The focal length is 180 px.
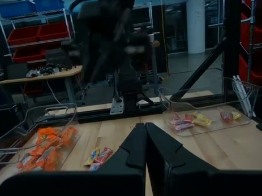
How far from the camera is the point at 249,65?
1425mm

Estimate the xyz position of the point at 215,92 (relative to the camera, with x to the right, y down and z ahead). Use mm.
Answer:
(348, -23, 766)

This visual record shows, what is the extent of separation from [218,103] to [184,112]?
0.16 meters

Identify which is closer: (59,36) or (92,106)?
(92,106)

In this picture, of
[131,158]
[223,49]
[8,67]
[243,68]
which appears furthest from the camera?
[8,67]

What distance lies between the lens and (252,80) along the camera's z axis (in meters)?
1.46

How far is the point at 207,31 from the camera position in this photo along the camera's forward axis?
15.549 feet

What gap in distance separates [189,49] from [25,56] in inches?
149.22

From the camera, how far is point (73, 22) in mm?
3359

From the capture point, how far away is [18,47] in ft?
10.58

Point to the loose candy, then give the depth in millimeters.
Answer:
(99,156), 456 millimeters

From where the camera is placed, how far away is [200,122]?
1.800 feet

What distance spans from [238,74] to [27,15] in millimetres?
3670

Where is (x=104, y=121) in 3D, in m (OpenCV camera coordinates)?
(-0.099, 0.088, 0.673)

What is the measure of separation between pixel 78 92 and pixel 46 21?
1.51 m

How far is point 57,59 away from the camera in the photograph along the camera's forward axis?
3.00 meters

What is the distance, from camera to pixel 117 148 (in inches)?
19.73

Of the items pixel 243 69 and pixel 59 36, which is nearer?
pixel 243 69
